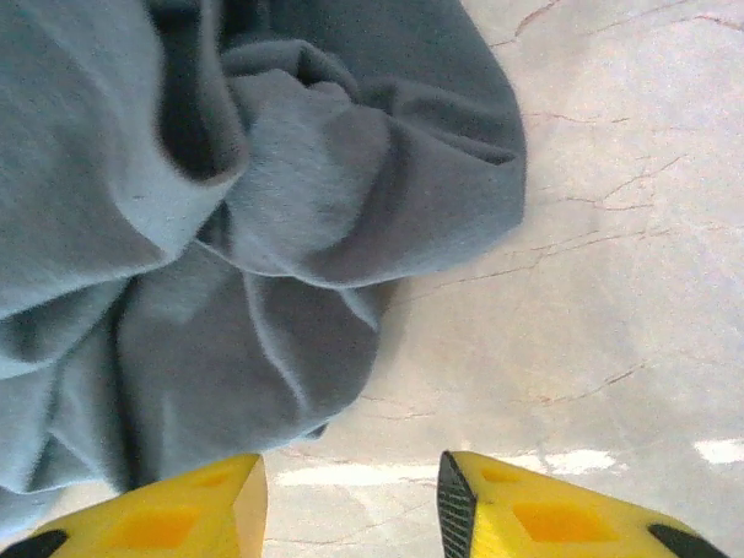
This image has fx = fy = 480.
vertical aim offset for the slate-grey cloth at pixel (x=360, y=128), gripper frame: up: 6.0 centimetres
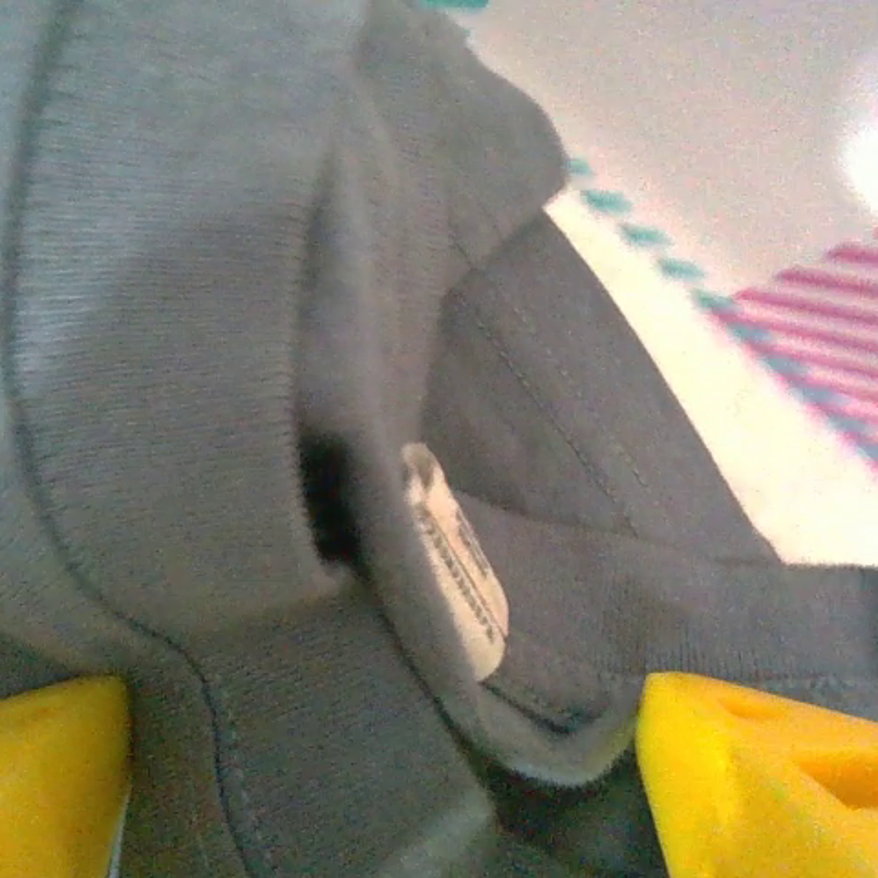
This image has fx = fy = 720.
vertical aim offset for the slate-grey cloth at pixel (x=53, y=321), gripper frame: up: 5.2 centimetres
